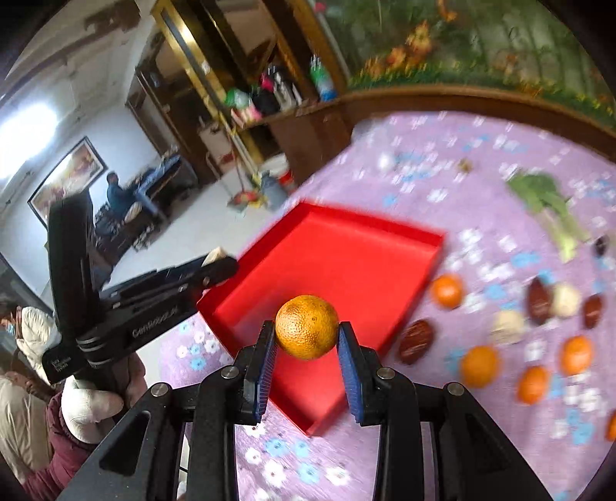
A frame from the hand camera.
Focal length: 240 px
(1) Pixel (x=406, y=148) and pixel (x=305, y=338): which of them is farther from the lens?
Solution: Pixel (x=406, y=148)
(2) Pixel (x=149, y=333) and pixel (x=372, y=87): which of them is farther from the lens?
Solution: Pixel (x=372, y=87)
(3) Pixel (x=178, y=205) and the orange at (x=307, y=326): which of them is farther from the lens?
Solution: Pixel (x=178, y=205)
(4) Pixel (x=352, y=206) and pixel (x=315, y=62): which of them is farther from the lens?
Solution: Pixel (x=315, y=62)
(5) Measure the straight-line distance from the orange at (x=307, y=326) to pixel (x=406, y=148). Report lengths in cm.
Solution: 46.7cm
